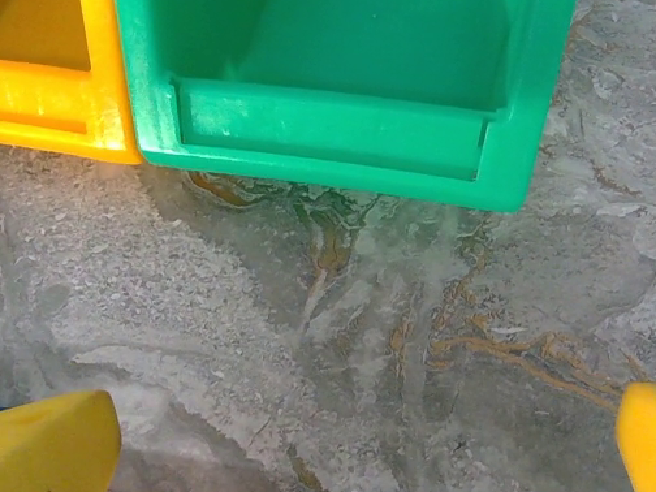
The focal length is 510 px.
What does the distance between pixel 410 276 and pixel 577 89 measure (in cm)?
9.8

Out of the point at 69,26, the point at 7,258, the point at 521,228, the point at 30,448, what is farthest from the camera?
the point at 69,26

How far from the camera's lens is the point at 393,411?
158 mm

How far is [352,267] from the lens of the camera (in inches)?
6.90

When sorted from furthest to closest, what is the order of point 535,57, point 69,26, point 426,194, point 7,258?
point 69,26 > point 7,258 > point 426,194 > point 535,57

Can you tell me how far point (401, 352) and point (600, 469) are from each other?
66 mm

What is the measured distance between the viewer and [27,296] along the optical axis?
191 mm

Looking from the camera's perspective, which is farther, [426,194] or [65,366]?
[65,366]

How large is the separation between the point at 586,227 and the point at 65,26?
0.759ft

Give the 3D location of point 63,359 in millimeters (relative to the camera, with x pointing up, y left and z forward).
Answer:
(-38, 90, 180)

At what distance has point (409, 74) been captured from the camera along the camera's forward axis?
19.5 centimetres

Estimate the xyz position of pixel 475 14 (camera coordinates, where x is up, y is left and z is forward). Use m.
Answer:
(0.095, -0.061, 0.201)

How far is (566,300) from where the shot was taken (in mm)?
161

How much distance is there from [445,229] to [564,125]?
0.061 metres

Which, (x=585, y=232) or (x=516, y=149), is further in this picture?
(x=585, y=232)

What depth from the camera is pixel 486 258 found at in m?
0.169

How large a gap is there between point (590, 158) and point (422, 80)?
6.9 centimetres

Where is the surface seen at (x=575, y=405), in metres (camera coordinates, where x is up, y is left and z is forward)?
(-0.048, -0.075, 0.150)

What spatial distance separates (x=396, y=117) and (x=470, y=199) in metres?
0.032

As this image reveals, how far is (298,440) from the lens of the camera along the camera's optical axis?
0.160 meters

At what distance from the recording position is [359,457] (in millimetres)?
155

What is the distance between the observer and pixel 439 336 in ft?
0.536

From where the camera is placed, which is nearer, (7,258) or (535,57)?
(535,57)
